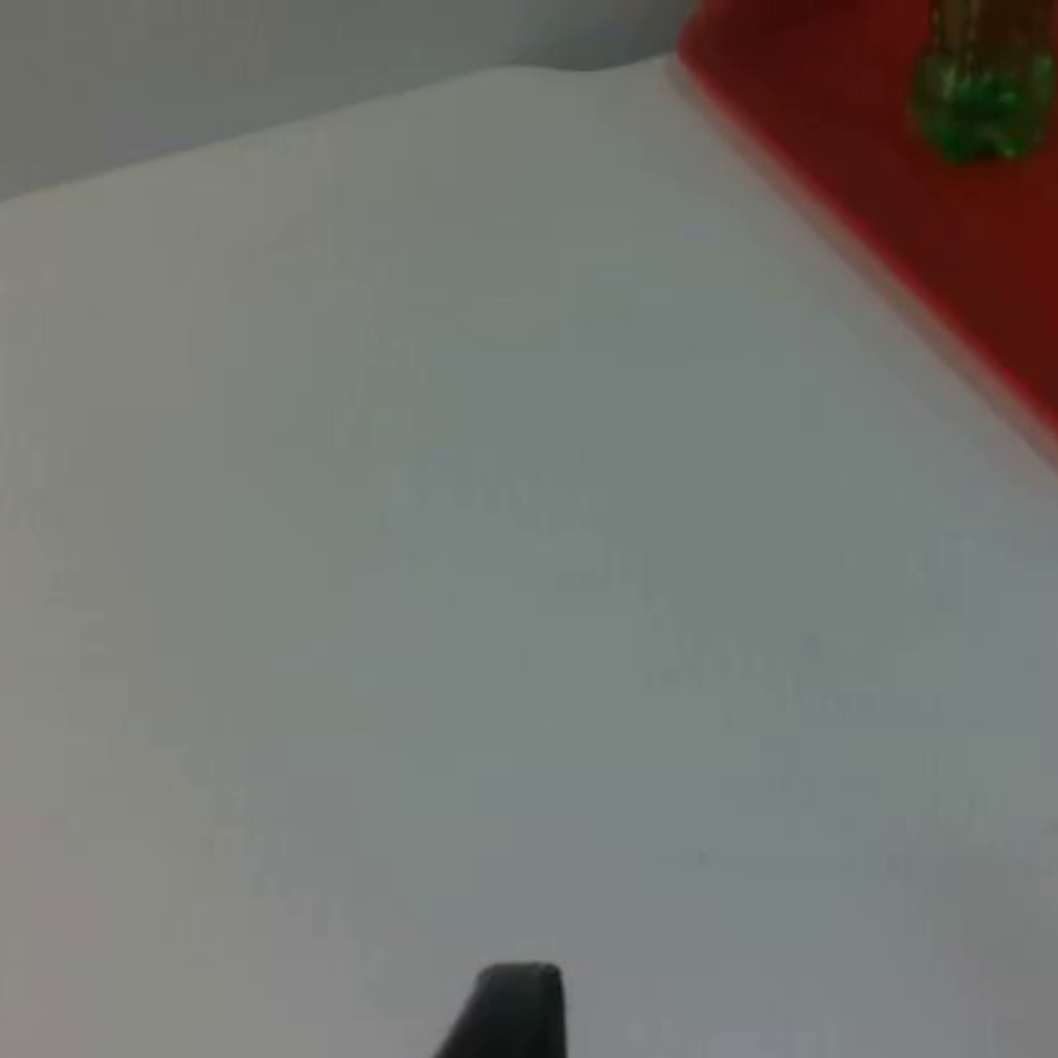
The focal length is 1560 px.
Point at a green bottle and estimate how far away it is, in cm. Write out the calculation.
Location: (985, 77)
Endpoints: (916, 80), (1054, 80)
Size in the image = 1054 - 916 = 138 px
Physical size ~ 5.5 cm
Depth = focal length * physical size / size in the image = 1560 * 5.5 / 138 = 62.2 cm
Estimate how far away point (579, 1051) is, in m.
0.418
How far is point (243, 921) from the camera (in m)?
0.453
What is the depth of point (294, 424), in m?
0.593
